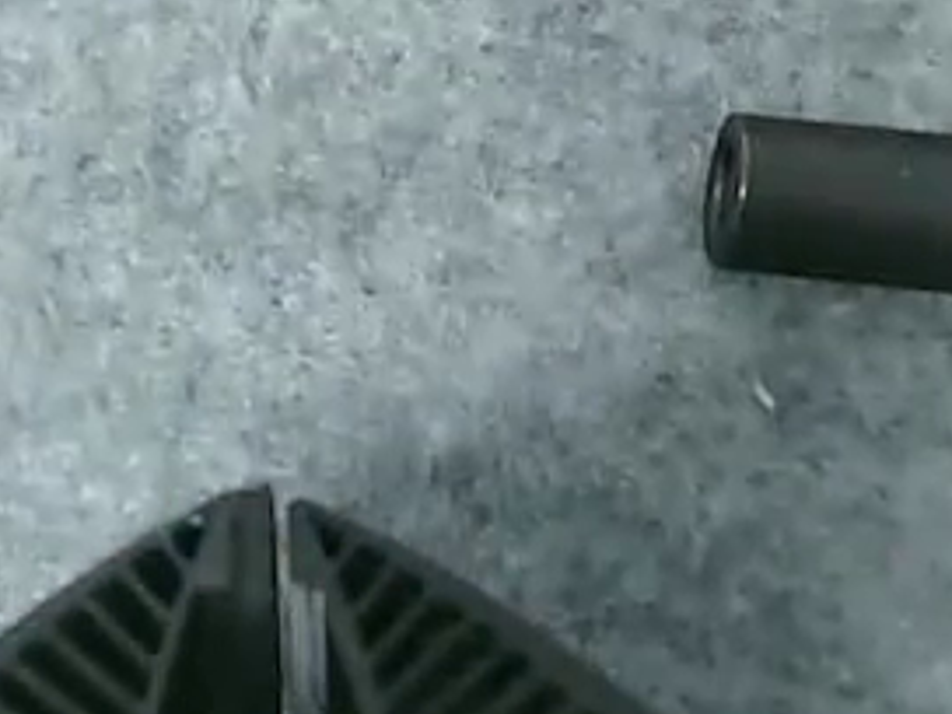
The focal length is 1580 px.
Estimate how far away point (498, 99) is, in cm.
19.5
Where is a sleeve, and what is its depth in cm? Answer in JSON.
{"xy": [873, 204], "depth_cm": 17.2}
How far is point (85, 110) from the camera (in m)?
0.193
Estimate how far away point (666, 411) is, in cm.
17.9
